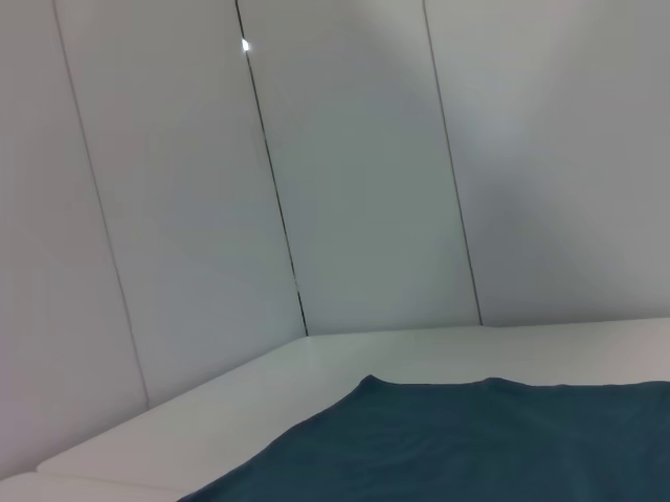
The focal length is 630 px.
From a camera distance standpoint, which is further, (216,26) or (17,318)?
(216,26)

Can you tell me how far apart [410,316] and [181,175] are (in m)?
0.479

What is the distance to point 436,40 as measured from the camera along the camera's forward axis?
1.010 meters

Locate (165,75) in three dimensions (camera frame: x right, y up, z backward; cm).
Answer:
(-29.9, 30.4, -109.2)

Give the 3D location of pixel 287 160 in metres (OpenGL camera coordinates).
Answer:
(-0.105, 0.183, -1.245)

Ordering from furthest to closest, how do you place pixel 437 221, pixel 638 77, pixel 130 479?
pixel 437 221
pixel 638 77
pixel 130 479

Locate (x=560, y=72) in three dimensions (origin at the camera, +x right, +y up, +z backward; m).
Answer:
(0.313, 0.259, -0.913)

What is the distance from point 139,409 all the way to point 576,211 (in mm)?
732

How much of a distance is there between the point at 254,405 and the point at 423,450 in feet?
1.110

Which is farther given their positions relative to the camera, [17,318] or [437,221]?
[437,221]

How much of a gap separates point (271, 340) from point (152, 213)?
352mm

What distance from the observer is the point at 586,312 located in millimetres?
970

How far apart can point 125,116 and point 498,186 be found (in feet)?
1.984

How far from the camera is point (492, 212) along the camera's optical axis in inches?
40.18

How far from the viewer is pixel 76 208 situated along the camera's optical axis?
945 millimetres

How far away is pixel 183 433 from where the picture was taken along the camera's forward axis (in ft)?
2.727

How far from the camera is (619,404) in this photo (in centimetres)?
63.7

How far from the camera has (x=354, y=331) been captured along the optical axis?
1244 mm

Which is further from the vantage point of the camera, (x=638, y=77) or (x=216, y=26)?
(x=216, y=26)

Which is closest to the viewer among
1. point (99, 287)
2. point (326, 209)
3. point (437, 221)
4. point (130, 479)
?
point (130, 479)

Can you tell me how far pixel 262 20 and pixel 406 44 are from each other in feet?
1.041

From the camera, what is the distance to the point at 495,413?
0.677m

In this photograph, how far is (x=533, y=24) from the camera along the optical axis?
0.919 metres
